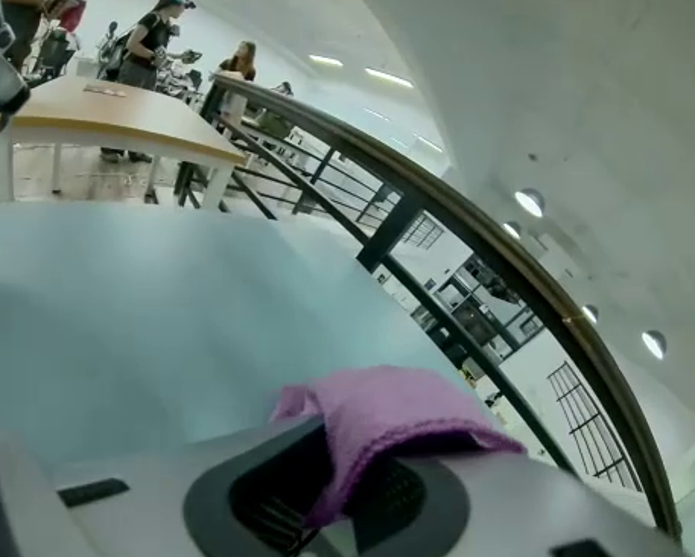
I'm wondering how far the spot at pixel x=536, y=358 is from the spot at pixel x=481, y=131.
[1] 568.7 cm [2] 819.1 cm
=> [1]
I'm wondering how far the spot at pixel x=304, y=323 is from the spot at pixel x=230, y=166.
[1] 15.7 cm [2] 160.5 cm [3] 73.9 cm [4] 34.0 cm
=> [3]
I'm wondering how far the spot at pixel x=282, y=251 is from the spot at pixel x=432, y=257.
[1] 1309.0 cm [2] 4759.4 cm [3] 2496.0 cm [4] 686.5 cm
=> [4]
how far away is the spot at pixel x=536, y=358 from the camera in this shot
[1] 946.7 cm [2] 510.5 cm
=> [2]
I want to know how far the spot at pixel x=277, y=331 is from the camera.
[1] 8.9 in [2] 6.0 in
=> [1]
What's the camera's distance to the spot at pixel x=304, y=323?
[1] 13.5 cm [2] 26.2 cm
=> [2]
